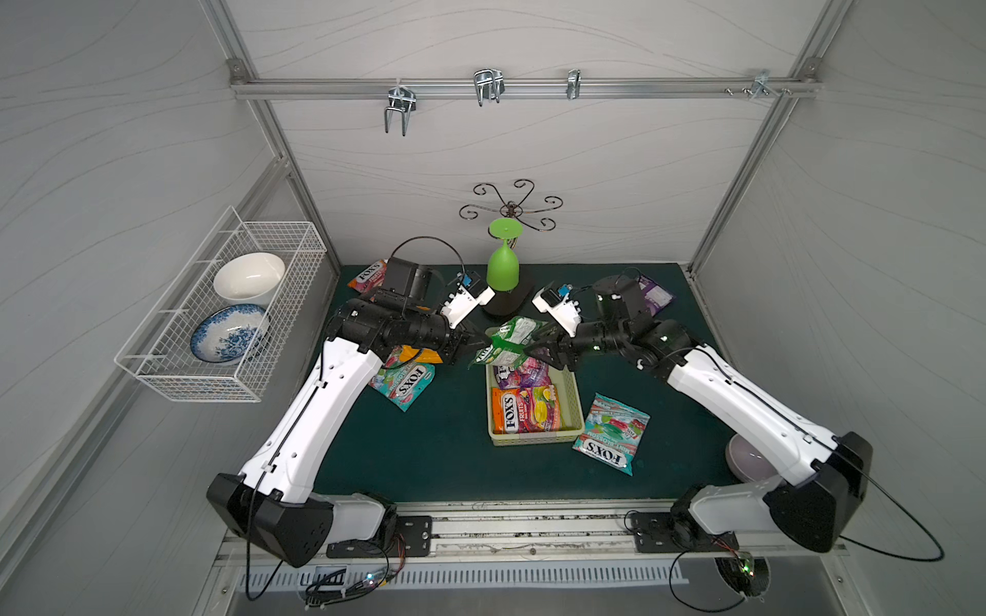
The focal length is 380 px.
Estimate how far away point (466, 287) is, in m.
0.598
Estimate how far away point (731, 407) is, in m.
0.465
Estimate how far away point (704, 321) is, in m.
1.120
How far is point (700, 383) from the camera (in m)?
0.489
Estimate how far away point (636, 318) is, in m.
0.567
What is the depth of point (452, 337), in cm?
60.2
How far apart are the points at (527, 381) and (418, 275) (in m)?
0.492
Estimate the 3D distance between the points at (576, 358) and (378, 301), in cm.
33.9
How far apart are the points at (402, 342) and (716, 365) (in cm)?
41.6
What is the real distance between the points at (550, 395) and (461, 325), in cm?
40.5
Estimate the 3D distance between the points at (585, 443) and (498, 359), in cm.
31.4
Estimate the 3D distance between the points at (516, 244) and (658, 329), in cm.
55.3
